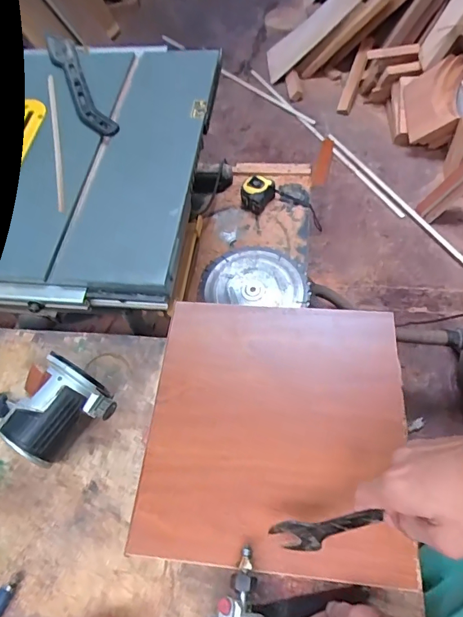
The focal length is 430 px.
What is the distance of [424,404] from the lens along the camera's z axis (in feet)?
4.315

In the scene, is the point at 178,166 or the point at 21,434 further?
the point at 178,166

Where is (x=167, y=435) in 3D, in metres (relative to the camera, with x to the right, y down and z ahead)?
(-0.071, 0.141, 0.478)

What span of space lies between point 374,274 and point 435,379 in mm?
423

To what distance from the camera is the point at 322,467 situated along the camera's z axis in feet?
1.480

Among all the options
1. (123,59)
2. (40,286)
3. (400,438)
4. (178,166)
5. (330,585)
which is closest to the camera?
(330,585)

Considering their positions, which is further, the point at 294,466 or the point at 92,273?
the point at 92,273

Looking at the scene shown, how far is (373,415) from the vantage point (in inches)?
18.58

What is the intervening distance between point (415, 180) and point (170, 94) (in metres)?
1.332

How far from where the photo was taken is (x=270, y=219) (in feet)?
3.370

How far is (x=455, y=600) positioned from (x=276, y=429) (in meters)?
0.210

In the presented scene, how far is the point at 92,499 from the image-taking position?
0.467 meters

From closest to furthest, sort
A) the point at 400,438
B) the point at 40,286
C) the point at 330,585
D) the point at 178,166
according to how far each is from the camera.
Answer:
the point at 330,585, the point at 400,438, the point at 40,286, the point at 178,166

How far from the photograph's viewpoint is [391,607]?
398 millimetres

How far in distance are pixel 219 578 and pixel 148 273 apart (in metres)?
0.374

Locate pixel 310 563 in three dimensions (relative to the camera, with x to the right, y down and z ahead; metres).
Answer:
(0.075, 0.243, 0.409)

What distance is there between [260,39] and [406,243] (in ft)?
5.249

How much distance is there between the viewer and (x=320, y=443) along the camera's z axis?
0.464 m

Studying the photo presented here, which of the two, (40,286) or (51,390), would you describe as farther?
(40,286)

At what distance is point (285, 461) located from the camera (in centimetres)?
45.7

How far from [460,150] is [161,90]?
51.06 inches

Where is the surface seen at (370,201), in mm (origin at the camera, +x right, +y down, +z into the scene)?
(555, -429, 1721)

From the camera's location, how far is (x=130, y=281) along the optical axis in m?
0.596
